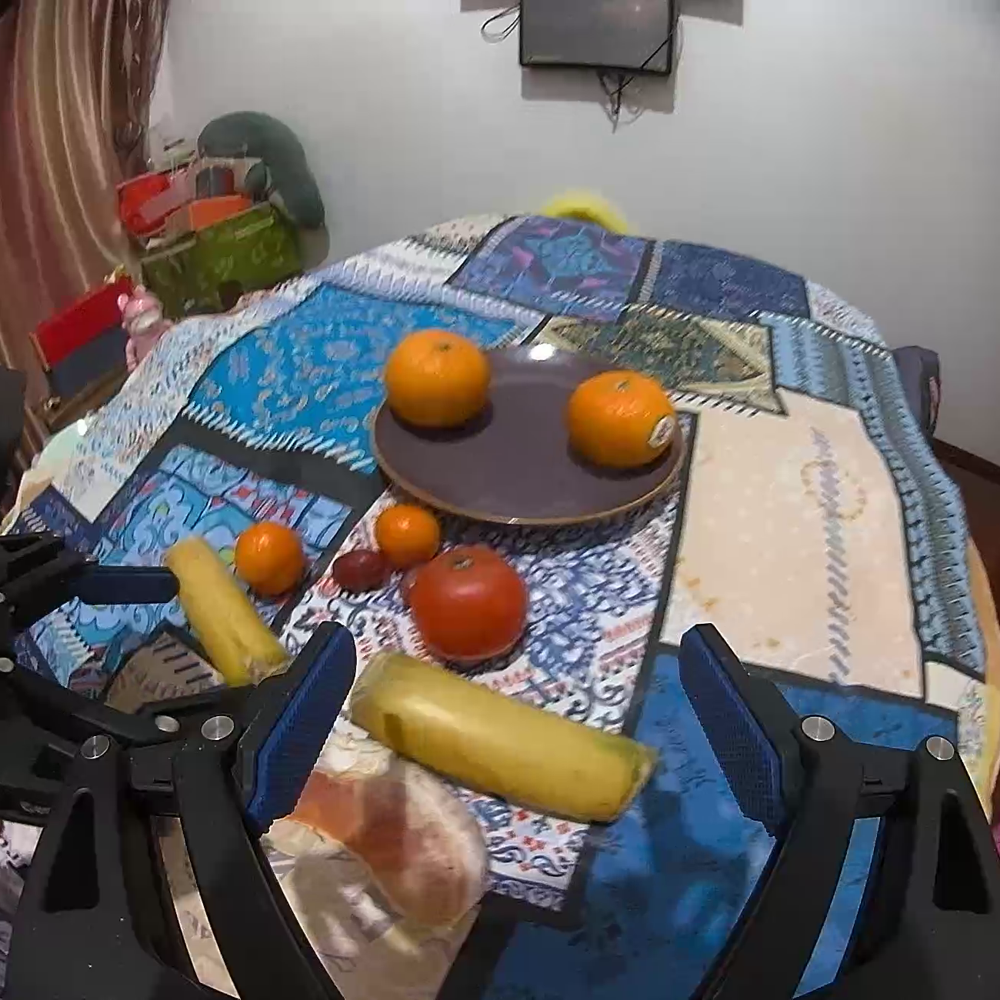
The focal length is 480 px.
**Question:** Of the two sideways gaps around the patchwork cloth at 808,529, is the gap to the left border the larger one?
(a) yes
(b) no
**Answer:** a

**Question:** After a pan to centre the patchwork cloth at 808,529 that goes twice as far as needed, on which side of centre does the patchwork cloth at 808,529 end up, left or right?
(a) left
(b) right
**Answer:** a

